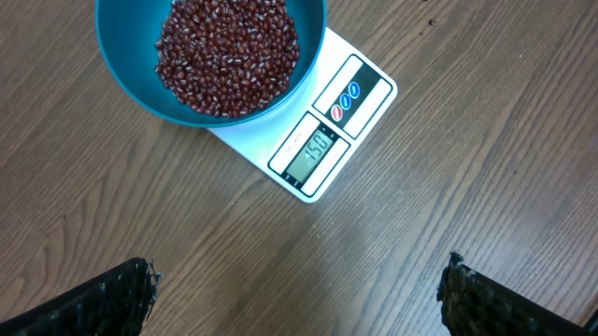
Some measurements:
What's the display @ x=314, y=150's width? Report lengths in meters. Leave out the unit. 0.022
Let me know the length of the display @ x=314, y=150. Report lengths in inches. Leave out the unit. 2.1
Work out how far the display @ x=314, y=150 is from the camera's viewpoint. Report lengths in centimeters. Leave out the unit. 30.1
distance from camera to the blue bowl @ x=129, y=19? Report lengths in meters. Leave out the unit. 0.245
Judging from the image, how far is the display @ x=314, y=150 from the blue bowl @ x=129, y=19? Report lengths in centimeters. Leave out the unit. 19.4
